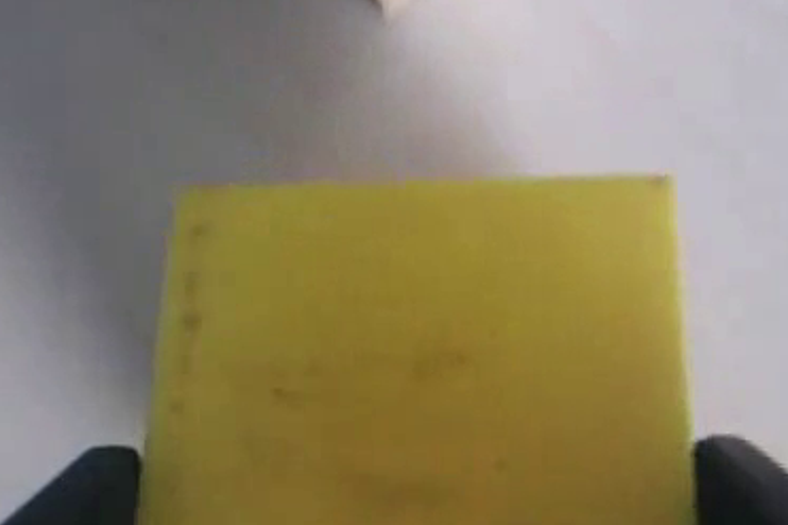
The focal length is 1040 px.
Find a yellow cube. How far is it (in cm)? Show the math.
Location: (417, 519)
Edge pixels: (145, 465), (689, 465)
Span in pixels = 689 - 145 = 544 px
Real span ~ 5.6 cm
Depth = focal length * real span / span in pixels = 1040 * 5.6 / 544 = 10.7 cm
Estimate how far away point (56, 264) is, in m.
0.198
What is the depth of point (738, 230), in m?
0.187
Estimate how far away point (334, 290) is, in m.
0.117
